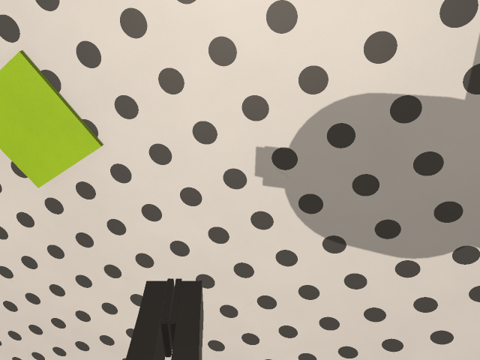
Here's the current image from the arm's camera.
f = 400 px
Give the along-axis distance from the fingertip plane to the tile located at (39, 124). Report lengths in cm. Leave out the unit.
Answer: 11.2
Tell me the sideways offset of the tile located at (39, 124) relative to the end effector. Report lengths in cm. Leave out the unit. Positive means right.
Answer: -8.4
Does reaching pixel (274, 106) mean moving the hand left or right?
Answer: right
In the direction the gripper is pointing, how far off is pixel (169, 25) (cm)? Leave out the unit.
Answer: 9.6
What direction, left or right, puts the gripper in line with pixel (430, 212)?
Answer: right
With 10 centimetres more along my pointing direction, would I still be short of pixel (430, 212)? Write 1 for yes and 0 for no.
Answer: 0
